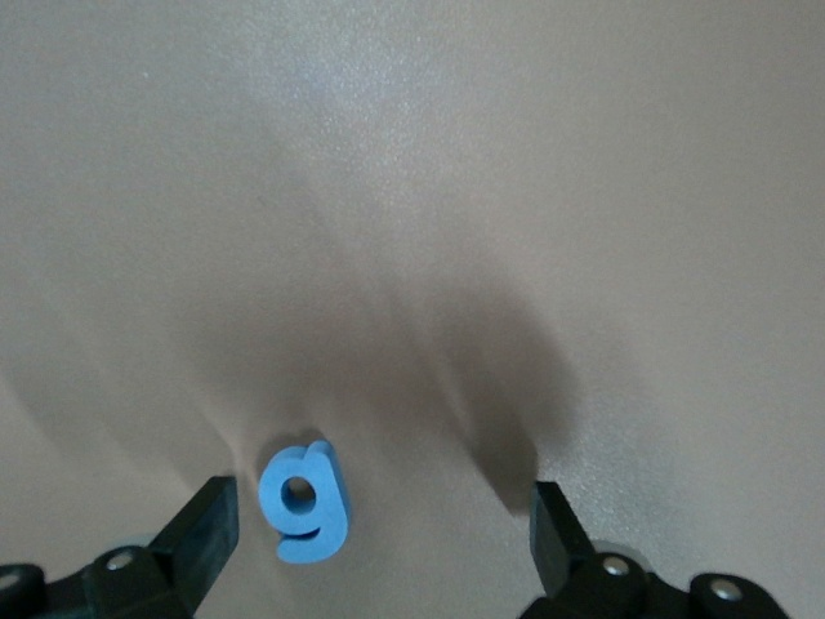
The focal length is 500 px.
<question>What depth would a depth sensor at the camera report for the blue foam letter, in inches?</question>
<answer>6 in.</answer>
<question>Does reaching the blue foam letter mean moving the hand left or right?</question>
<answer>Left.</answer>
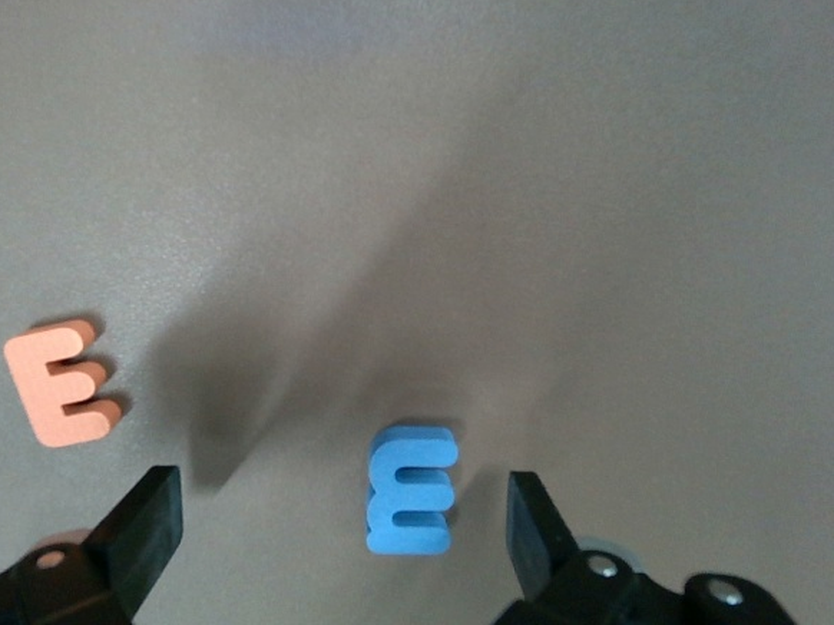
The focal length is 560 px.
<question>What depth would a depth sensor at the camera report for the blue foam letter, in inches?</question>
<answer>6 in.</answer>
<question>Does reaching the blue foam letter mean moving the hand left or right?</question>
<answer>Right.</answer>
